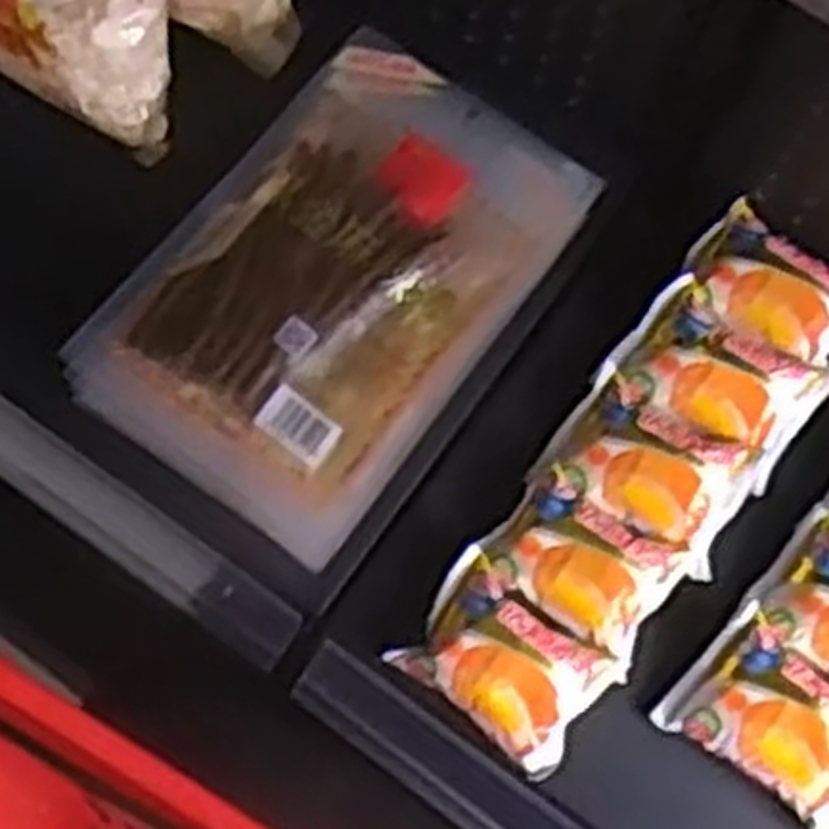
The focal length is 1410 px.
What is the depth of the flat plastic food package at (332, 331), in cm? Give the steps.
Endpoints: (466, 91), (184, 479)
True size ≈ 25.9 cm
Size in pixels = sqrt((466 - 184)^2 + (479 - 91)^2) = 480 px
Depth = focal length * true size / size in pixels = 1410 * 25.9 / 480 = 76.1 cm
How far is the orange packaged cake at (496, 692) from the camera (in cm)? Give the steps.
Endpoints: (391, 650), (548, 777)
True size ≈ 10.5 cm
Size in pixels = sqrt((548 - 391)^2 + (777 - 650)^2) = 202 px
Depth = focal length * true size / size in pixels = 1410 * 10.5 / 202 = 73.3 cm
